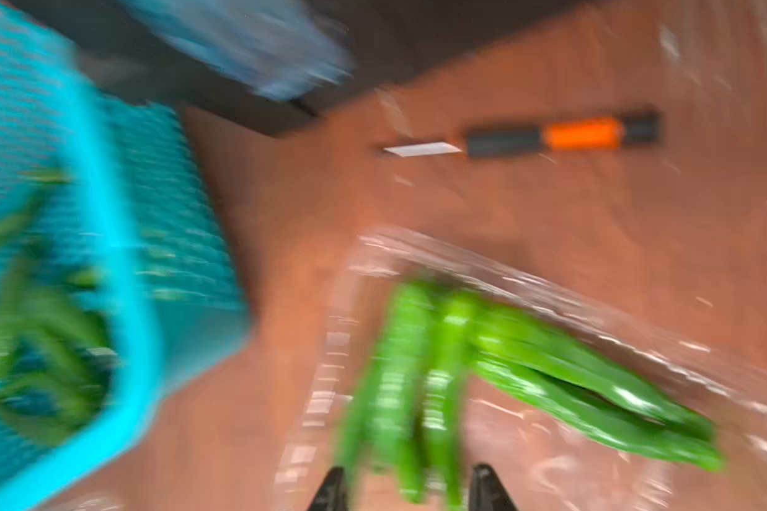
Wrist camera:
The side-to-side move that centers the gripper on the pepper at (x=604, y=422) is 3.1 inches to the right.
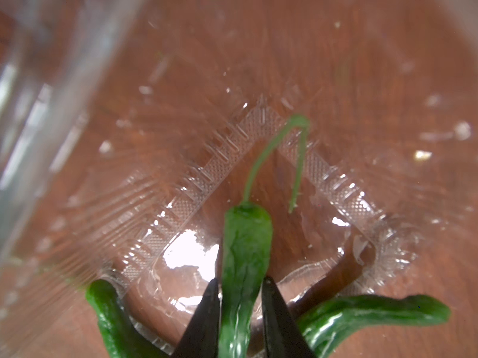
The side-to-side move that centers the gripper on the pepper at (x=343, y=315) is 1.7 inches to the right.
